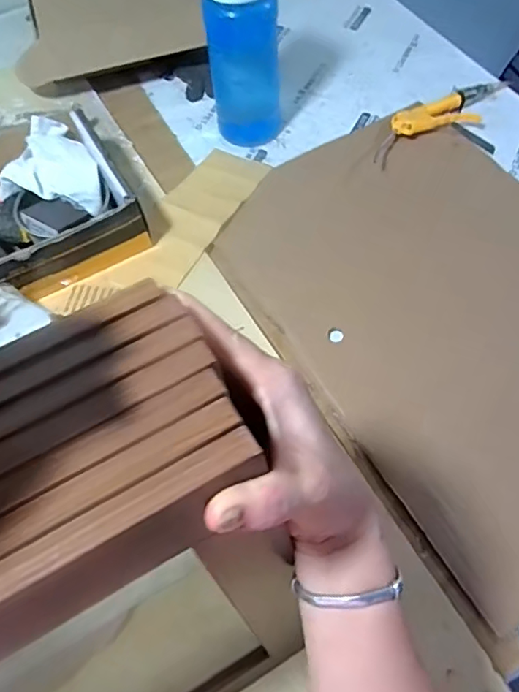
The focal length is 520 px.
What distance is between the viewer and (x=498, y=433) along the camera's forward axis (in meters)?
0.581

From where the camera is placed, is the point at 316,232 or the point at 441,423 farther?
the point at 316,232

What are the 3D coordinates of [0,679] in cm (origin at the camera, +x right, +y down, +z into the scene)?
(-22.5, 29.0, 46.1)

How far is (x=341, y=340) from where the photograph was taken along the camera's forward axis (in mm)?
650

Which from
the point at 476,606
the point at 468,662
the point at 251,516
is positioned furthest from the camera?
the point at 476,606

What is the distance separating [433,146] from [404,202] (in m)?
0.113

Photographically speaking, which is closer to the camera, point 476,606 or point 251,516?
point 251,516

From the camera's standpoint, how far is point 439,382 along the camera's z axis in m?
0.603

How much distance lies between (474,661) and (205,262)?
52.6 centimetres

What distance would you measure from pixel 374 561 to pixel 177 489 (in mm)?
132

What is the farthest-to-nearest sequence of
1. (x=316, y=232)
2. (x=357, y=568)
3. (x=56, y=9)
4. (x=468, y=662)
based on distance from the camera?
1. (x=56, y=9)
2. (x=316, y=232)
3. (x=468, y=662)
4. (x=357, y=568)

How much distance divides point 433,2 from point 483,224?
0.861 m

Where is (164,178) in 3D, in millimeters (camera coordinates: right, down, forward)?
(-150, -265, 819)

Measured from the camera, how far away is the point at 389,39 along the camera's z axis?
97.3cm

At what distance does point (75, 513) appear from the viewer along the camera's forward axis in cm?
20.6

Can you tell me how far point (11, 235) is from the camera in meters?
0.701

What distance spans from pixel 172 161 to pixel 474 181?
465mm

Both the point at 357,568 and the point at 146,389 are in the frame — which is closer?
the point at 146,389

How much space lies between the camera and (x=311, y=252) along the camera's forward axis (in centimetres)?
73.4

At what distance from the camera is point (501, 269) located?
688mm

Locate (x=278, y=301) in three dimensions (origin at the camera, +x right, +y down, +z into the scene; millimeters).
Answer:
(25, -59, 688)

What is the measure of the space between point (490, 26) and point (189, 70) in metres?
0.854

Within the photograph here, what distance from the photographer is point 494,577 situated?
1.702ft
